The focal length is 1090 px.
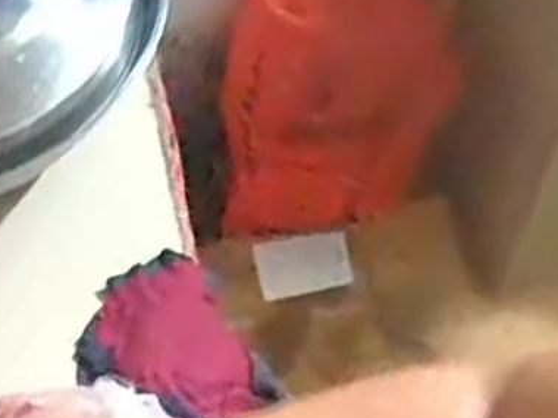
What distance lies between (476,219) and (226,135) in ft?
1.45

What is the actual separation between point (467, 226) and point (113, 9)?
3.718ft

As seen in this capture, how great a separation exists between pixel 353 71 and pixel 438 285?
18.02 inches

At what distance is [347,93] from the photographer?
1.62 m

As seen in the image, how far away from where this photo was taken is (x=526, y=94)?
1.66 meters

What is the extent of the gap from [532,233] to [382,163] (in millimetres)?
294

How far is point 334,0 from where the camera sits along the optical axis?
1.51 meters

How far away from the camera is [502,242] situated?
185.0cm

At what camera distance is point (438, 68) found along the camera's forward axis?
5.282ft

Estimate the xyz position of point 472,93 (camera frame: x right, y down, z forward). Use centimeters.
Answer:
(28.2, -17.2, 163.8)

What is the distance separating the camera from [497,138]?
5.600ft

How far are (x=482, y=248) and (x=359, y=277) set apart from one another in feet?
0.80

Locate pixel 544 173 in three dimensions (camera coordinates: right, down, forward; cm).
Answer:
(41.4, -5.6, 176.8)

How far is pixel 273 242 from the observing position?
5.700 ft

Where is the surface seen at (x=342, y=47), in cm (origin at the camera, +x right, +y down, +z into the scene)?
(8.9, -23.0, 155.9)

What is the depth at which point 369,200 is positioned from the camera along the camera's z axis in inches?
69.57

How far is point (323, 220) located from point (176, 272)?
1.06 m

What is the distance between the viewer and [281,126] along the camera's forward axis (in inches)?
66.09
